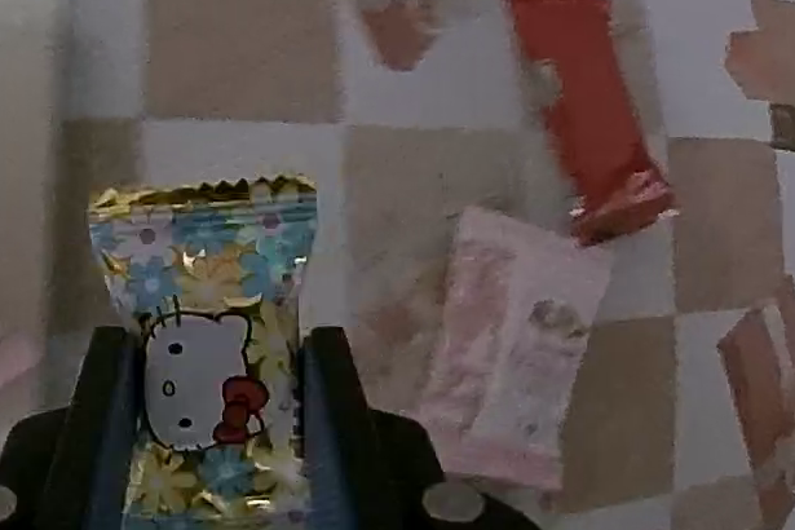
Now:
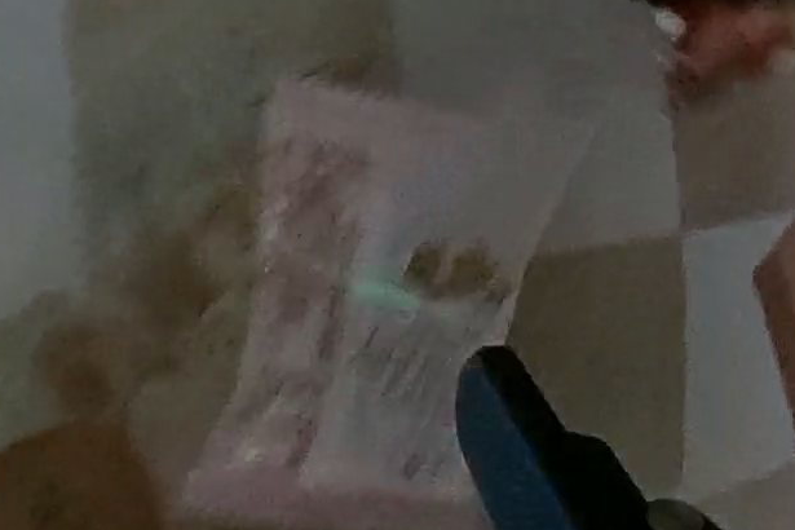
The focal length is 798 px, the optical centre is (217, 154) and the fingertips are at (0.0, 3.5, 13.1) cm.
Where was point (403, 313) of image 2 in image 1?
[530, 339]
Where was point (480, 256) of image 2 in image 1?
[569, 309]
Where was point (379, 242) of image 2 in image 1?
[517, 299]
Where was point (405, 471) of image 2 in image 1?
[526, 434]
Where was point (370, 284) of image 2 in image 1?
[514, 321]
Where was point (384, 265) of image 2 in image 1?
[520, 311]
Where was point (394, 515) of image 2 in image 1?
[518, 464]
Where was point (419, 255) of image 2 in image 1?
[538, 307]
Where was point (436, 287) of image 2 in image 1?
[547, 324]
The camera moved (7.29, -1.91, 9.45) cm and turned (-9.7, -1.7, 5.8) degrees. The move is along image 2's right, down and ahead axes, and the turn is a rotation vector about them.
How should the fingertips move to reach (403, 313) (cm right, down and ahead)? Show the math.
Same point in image 1: (530, 339)
Lens distortion: too large to triangulate
Estimated depth ≈ 13.1 cm
Right of the camera ≈ 3.2 cm
Down from the camera ≈ 2.7 cm
Offset = (right, down, depth) − fingertips = (3.2, 2.7, 13.1) − (0.0, 3.5, 13.1) = (3.2, -0.8, 0.0) cm
Is that point where the fingertips would close? maybe
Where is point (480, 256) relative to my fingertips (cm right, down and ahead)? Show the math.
Same point in image 1: (569, 309)
Lens distortion: too large to triangulate
Estimated depth ≈ 13.4 cm
Right of the camera ≈ 4.6 cm
Down from the camera ≈ 1.8 cm
Offset = (right, down, depth) − fingertips = (4.6, 1.8, 13.4) − (0.0, 3.5, 13.1) = (4.6, -1.7, 0.3) cm
Is that point where the fingertips would close? maybe
